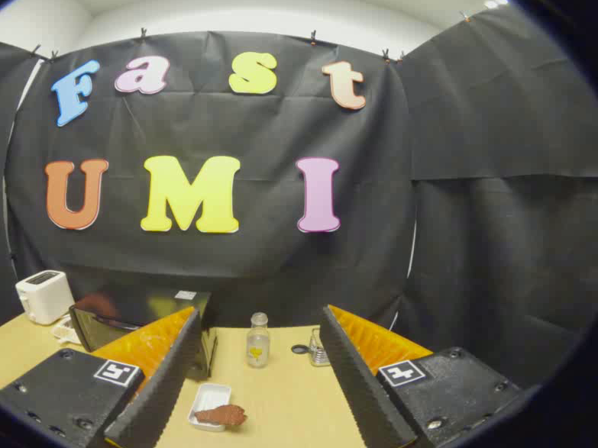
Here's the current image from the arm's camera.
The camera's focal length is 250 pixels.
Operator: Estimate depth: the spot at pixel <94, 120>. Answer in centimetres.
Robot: ~65.5 centimetres
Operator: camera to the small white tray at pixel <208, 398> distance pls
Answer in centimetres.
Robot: ~37.6 centimetres
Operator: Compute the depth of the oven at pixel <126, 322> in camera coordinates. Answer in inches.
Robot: ~15.0 inches
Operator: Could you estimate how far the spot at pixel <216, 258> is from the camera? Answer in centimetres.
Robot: ~81.8 centimetres
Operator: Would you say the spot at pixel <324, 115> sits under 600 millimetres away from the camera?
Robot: no
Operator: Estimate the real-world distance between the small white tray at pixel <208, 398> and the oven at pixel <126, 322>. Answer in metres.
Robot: ~0.264 metres
